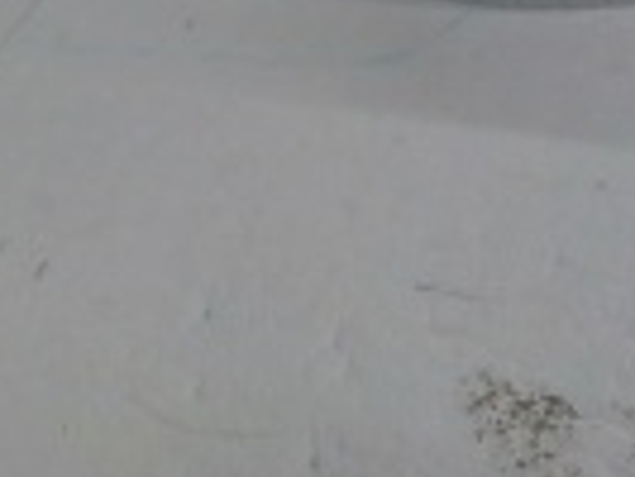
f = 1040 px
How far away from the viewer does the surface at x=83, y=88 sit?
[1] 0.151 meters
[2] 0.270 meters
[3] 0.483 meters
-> [2] 0.270 meters
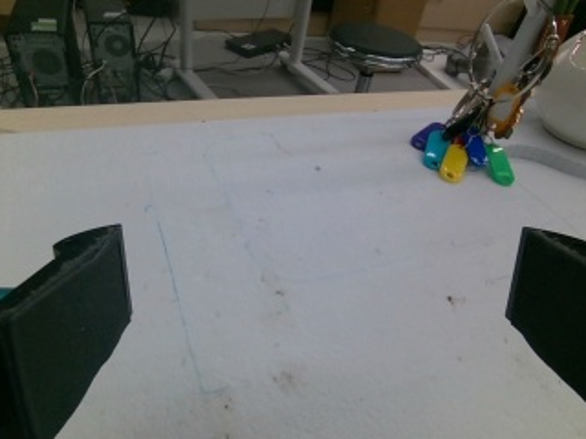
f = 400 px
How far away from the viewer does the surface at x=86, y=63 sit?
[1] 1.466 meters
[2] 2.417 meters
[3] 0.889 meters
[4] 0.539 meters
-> [1] 1.466 meters
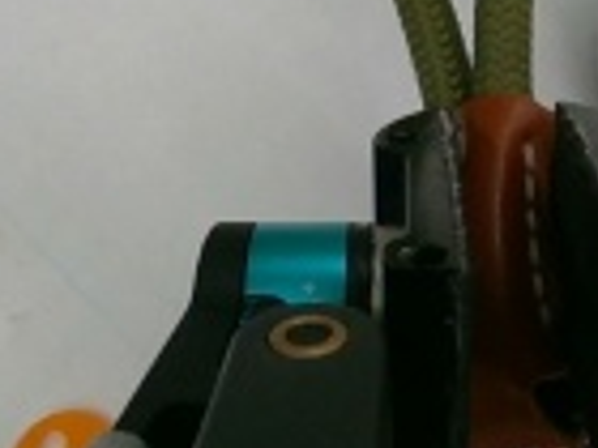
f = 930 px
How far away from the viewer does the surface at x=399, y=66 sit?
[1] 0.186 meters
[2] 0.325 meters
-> [1] 0.186 meters
